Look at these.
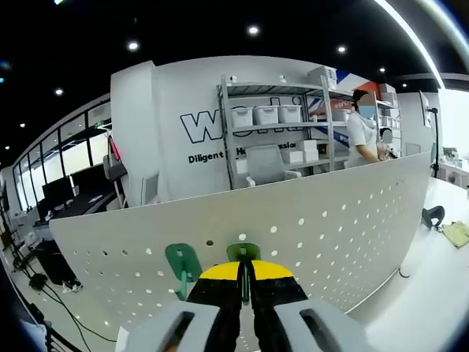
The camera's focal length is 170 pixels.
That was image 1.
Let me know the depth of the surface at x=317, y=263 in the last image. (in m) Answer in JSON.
{"result_m": 0.15}

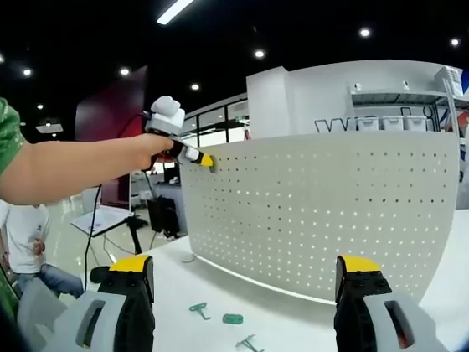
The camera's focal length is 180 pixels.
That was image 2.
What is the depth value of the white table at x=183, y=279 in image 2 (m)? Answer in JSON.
{"result_m": 0.44}

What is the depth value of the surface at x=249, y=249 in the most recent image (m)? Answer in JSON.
{"result_m": 0.41}

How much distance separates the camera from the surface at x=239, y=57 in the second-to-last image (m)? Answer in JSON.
{"result_m": 2.26}

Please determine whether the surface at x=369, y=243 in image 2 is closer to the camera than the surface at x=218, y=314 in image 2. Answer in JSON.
{"result": true}

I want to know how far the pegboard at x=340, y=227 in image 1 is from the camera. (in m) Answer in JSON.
{"result_m": 0.14}

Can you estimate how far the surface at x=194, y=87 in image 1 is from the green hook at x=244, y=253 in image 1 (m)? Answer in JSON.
{"result_m": 2.63}

